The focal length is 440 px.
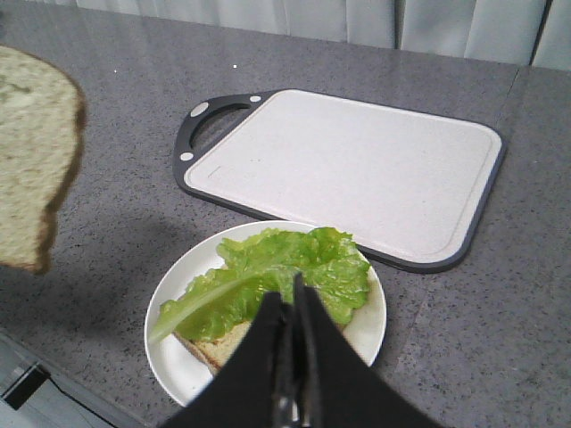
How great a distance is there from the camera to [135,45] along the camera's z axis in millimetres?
826

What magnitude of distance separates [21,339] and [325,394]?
14.84 inches

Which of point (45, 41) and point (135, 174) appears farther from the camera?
point (45, 41)

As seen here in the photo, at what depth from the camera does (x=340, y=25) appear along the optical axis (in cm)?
73.4

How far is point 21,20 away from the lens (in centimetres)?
100.4

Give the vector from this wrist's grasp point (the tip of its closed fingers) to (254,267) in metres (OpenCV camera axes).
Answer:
(-0.025, 0.018, 0.221)

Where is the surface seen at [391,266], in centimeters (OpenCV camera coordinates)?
(9.4, 5.4, 38.2)

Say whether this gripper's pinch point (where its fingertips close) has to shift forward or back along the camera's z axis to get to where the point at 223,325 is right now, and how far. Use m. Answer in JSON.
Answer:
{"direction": "forward", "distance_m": 0.207}

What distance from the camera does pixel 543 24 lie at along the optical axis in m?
0.59

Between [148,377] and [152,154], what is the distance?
0.983 ft

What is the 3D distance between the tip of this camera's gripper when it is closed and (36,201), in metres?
0.22

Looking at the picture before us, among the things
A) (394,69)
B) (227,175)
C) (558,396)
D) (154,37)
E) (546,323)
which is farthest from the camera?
(154,37)

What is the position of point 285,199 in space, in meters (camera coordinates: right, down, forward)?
(0.002, -0.005, 0.453)

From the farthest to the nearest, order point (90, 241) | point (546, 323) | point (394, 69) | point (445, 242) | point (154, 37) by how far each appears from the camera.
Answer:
1. point (154, 37)
2. point (394, 69)
3. point (90, 241)
4. point (445, 242)
5. point (546, 323)

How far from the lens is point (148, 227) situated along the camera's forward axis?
450 millimetres

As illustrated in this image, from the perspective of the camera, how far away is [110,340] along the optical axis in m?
0.35

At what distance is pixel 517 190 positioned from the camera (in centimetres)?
44.1

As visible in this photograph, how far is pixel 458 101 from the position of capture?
577 mm

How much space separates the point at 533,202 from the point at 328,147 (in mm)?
217

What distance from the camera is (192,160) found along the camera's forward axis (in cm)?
51.9

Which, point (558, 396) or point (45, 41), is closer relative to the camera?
point (558, 396)

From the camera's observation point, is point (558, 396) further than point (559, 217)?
No

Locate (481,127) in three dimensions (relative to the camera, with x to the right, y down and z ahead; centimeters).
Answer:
(23.1, -8.8, 51.5)

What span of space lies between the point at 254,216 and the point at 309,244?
0.10 metres

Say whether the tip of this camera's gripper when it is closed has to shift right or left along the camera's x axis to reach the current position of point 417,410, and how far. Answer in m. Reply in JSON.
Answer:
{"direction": "right", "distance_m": 0.016}

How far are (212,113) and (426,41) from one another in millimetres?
355

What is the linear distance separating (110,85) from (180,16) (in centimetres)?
27.7
